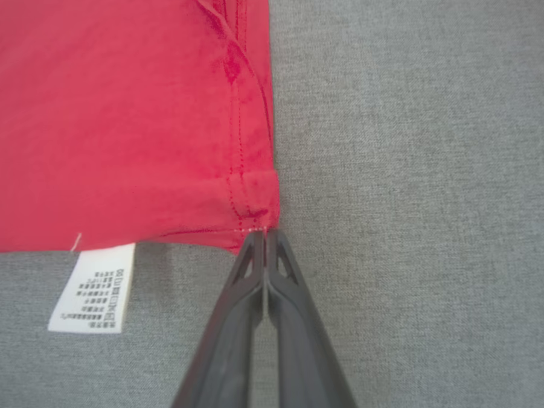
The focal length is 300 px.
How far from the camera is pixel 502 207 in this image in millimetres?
123

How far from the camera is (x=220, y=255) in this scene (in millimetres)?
133

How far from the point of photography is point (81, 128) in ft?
0.496

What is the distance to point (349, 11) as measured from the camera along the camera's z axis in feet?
0.518

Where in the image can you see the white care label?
(94, 287)

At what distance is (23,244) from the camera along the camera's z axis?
0.467 feet

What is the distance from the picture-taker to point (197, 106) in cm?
14.9

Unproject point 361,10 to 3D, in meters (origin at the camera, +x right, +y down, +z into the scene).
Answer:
(0.046, -0.100, 0.157)

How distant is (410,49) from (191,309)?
0.161m

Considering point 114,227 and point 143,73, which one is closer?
point 114,227

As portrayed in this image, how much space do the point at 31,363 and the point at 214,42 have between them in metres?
0.182

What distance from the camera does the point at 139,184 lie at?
5.38 inches

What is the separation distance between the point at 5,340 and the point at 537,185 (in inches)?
10.14

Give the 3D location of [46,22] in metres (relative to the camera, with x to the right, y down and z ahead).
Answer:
(-0.127, -0.103, 0.170)

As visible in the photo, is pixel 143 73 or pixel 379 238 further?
pixel 143 73

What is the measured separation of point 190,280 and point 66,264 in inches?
2.51

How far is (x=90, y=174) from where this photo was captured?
14.3 cm
